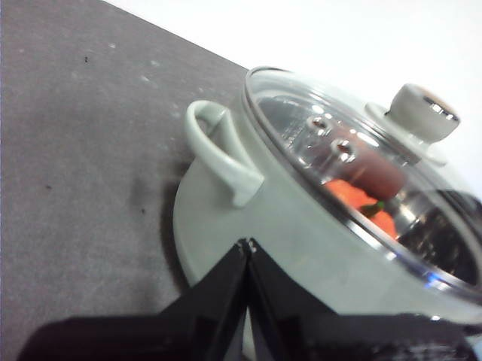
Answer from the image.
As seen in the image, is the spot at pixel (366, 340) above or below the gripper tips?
below

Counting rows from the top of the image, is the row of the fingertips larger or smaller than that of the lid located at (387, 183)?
larger

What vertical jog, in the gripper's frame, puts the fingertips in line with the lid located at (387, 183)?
down 4.6 cm

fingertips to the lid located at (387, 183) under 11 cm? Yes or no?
no

